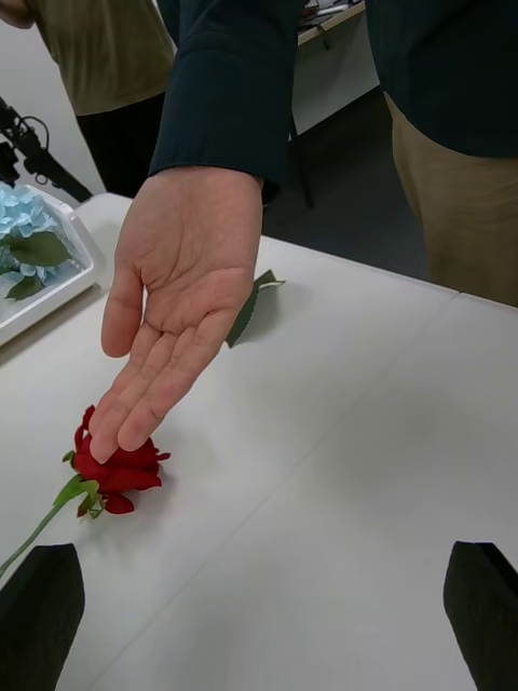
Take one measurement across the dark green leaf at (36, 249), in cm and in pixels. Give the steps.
Actual span ~ 4.8 cm
Endpoints: (34, 233), (38, 264)
Apparent span = sqrt((38 - 34)**2 + (264 - 233)**2) = 31 px
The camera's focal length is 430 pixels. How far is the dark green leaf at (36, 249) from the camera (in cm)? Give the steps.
Depth = focal length * actual span / apparent span = 430 * 4.8 / 31 = 66.6 cm
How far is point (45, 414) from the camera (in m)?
0.48
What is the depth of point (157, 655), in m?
0.27
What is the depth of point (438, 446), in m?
0.31
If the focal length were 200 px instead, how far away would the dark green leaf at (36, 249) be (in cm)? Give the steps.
Depth = focal length * actual span / apparent span = 200 * 4.8 / 31 = 31.0 cm
